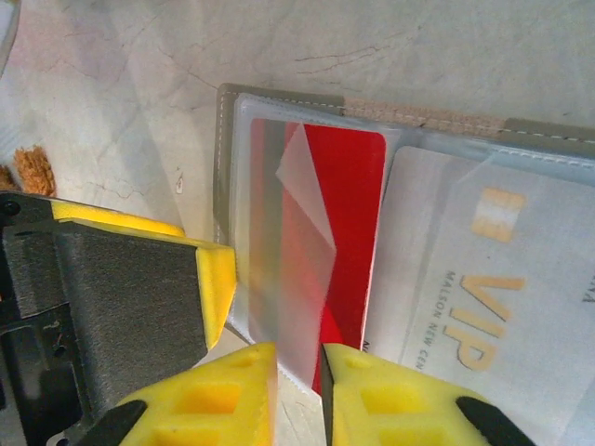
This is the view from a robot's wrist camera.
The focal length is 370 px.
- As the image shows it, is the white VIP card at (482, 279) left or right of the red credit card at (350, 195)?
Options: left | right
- right
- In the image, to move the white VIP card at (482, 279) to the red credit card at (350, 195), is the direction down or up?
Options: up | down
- up
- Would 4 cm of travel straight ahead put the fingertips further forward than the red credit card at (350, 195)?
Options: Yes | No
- Yes
